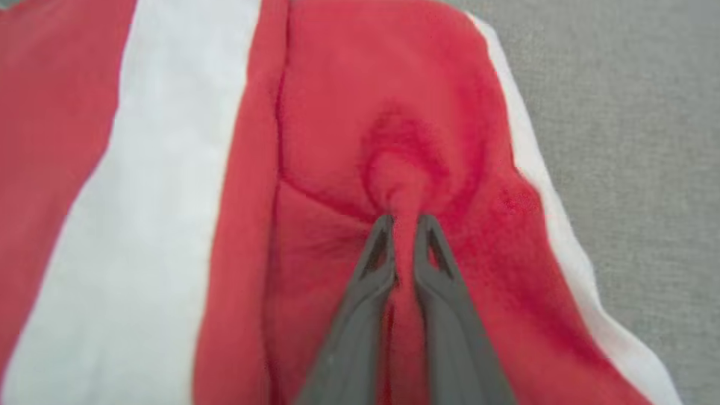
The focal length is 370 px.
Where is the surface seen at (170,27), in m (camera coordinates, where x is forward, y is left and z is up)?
(0.121, 0.061, 0.057)

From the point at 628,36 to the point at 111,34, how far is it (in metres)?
0.20

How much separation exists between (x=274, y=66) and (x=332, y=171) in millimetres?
41

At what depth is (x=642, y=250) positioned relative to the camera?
11.6 centimetres

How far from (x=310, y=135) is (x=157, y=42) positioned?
2.22 inches

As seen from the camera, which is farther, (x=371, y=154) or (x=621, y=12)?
(x=621, y=12)

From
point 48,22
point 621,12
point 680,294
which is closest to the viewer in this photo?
point 680,294

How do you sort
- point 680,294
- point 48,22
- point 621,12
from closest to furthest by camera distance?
1. point 680,294
2. point 48,22
3. point 621,12

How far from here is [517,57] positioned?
0.492ft

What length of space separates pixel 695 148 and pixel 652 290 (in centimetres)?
5.9

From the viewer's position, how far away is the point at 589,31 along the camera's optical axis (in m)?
0.15

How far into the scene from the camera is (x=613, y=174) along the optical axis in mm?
126

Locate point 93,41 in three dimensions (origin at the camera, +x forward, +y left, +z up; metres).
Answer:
(0.121, 0.085, 0.052)

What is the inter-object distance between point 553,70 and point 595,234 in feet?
0.23

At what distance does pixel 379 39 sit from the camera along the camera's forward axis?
0.13m

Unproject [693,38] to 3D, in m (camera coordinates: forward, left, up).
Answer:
(0.140, -0.146, 0.072)

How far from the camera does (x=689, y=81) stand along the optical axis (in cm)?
13.2

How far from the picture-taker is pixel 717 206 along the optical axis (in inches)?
4.52

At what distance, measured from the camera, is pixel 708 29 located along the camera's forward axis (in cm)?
14.0

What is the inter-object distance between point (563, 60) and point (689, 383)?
12.7 cm

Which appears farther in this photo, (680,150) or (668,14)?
(668,14)

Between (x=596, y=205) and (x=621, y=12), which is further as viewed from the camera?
(x=621, y=12)

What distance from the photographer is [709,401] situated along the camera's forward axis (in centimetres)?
10.0
